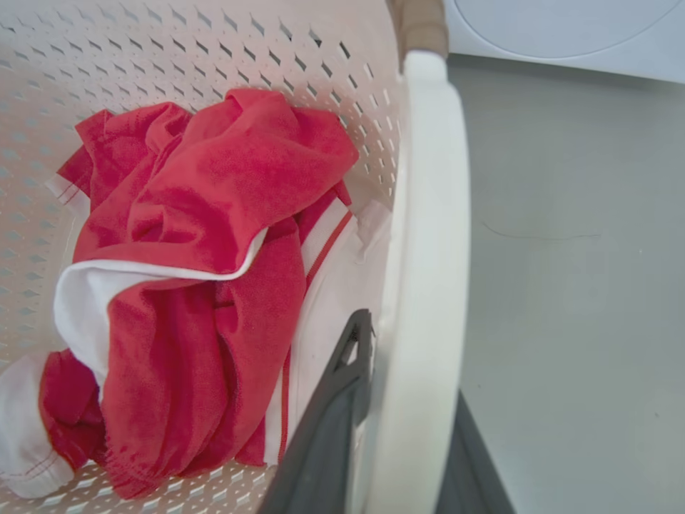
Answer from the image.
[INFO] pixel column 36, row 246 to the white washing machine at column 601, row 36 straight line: 360 mm
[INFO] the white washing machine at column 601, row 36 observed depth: 167 mm
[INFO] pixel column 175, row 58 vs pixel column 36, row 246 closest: pixel column 175, row 58
